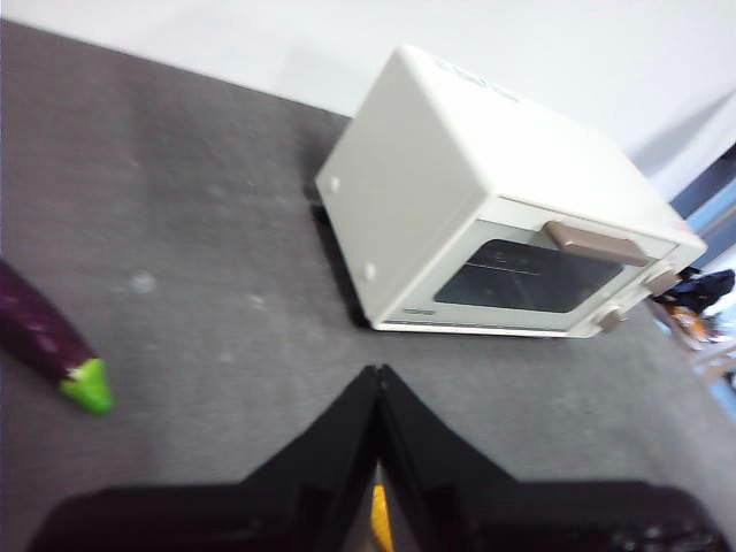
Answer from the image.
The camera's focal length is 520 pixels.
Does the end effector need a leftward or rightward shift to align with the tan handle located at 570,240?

right

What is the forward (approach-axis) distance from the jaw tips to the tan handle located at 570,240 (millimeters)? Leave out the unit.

298

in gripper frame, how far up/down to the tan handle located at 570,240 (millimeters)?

49 down

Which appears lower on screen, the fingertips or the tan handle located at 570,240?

the fingertips

